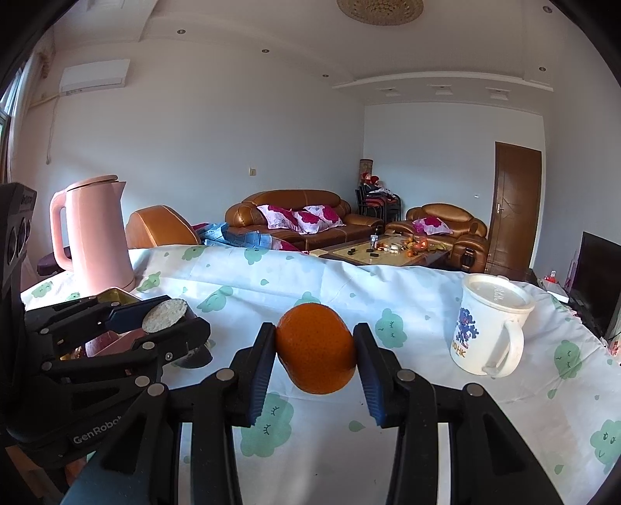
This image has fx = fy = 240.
<question>is point x=362, y=195 more distant from the lens than point x=426, y=340</question>
<answer>Yes.</answer>
<question>Looking at this photo, would you say point x=428, y=124 is nearer to the camera than point x=129, y=331?</question>
<answer>No.</answer>
<question>How much farther away does point x=389, y=161 sit than point x=289, y=95?</question>
<answer>4.0 ft.</answer>
